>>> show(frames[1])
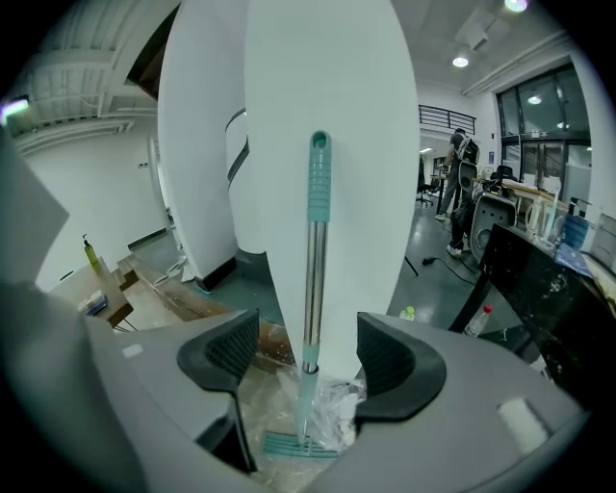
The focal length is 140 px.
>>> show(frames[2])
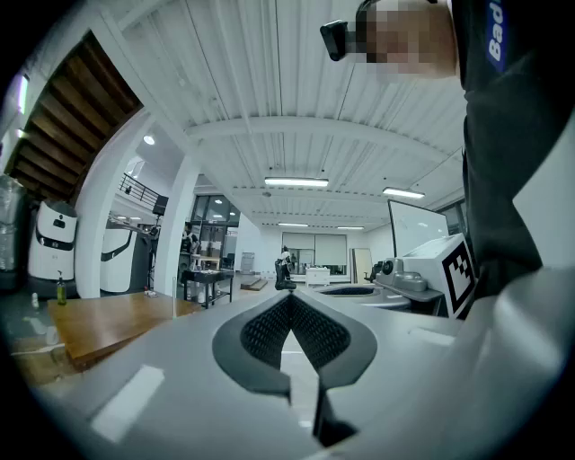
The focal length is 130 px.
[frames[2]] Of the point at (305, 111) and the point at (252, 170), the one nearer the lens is the point at (305, 111).
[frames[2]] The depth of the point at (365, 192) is 317.7 cm.
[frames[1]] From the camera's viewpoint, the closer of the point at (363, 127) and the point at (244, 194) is the point at (363, 127).
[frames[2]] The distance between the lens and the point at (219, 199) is 692.8 cm.
